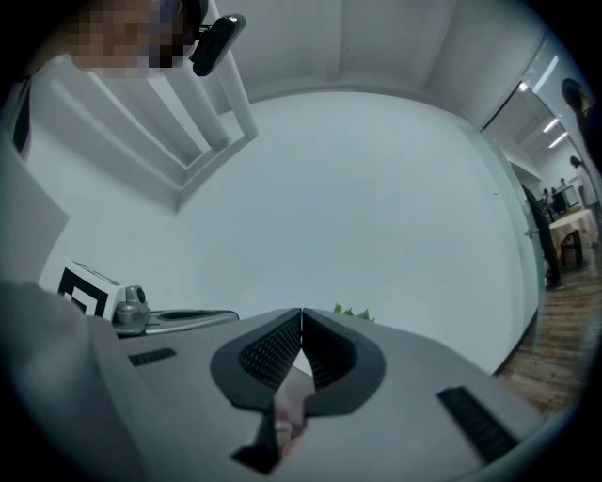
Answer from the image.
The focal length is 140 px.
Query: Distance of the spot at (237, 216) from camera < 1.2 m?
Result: yes
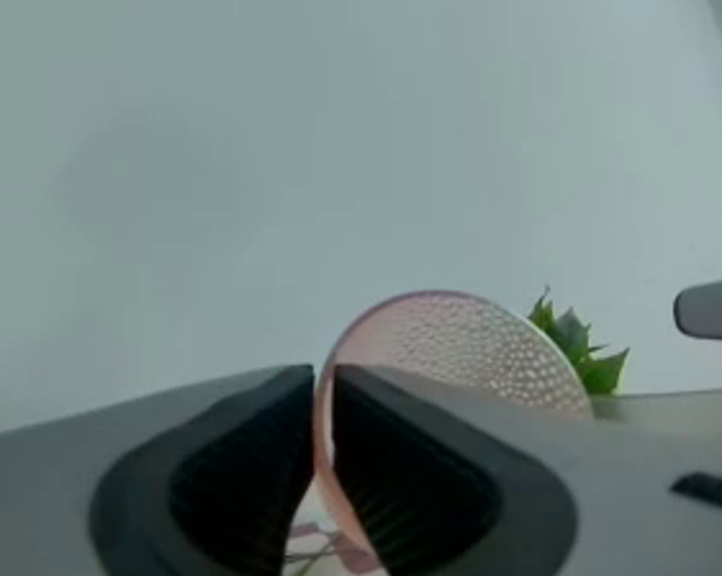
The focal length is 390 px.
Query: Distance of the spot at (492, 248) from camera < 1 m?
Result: yes
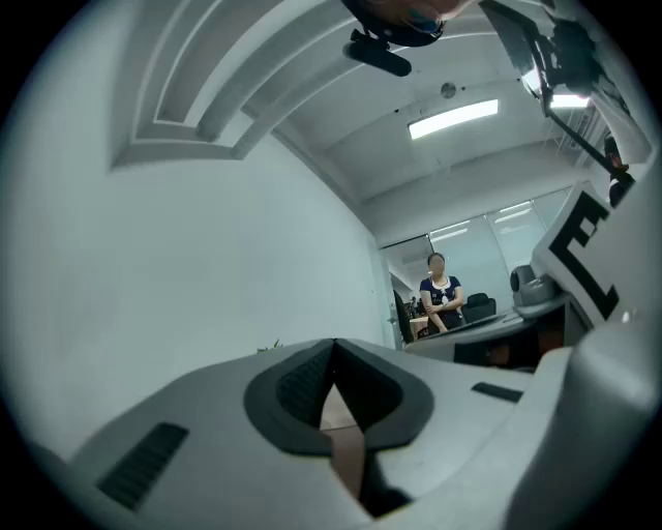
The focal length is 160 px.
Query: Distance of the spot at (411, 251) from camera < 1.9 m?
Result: no
